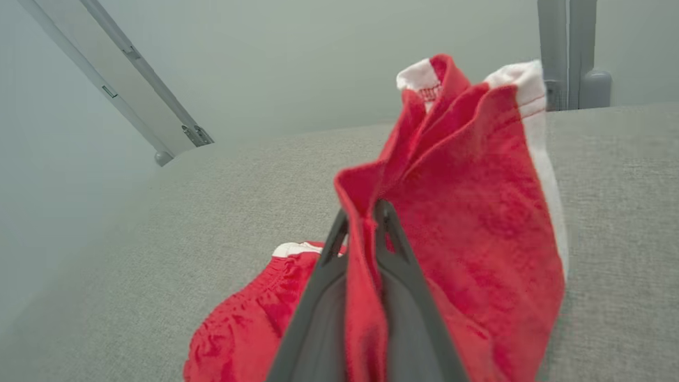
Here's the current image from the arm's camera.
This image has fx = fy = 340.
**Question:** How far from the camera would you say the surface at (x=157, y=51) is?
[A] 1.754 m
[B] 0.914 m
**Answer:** B

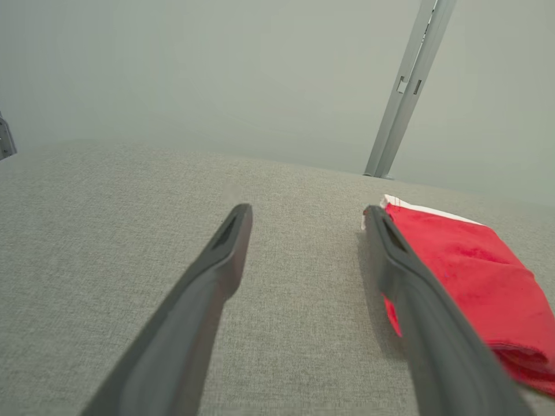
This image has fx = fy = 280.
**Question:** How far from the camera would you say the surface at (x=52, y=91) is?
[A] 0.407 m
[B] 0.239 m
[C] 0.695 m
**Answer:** C

